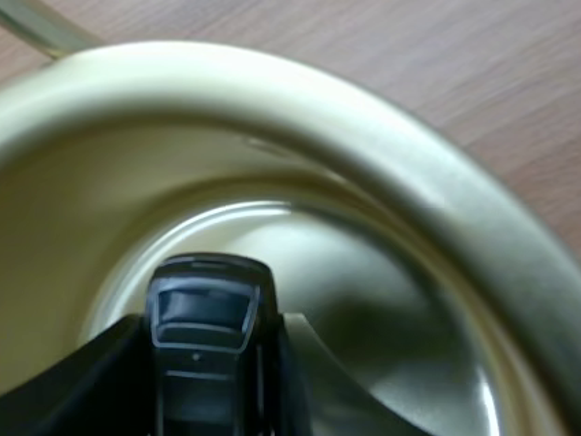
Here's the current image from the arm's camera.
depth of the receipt I don't see a receipt.
Tell me the distance from the viewpoint to the spot at pixel (410,315). About 13.0 cm.
Hey, which is nearer the camera, the small dark toy car or the spot at pixel (10,392)? The closer one is the spot at pixel (10,392).
